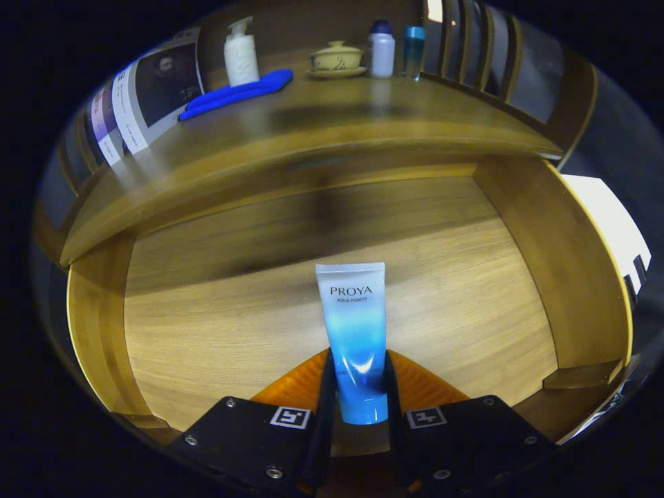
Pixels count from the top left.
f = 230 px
Report the depth value at the blue tube at [355, 332].
[a] 0.036 m
[b] 0.116 m
[c] 0.053 m
[d] 0.079 m
[b] 0.116 m

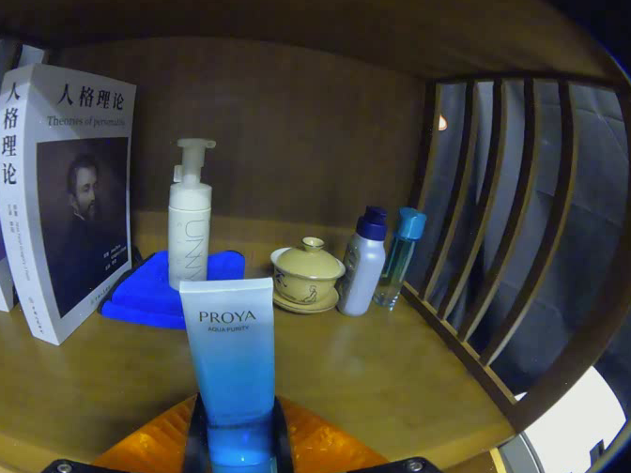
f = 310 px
Report the depth value at the folded bright blue cloth at [141, 300].
[a] 0.247 m
[b] 0.140 m
[a] 0.247 m

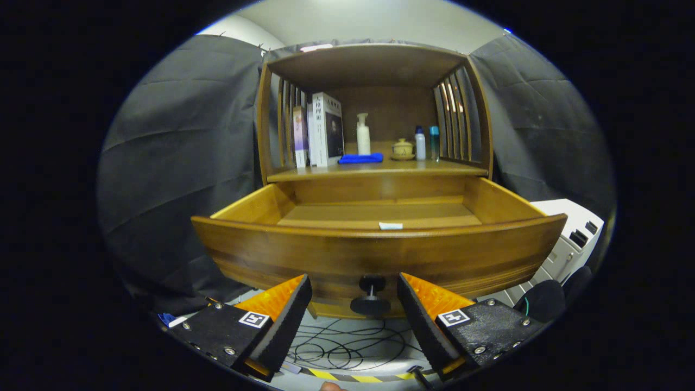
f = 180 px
Report the depth value at the surface at [333, 298].
[a] 0.649 m
[b] 0.346 m
[c] 0.184 m
[c] 0.184 m

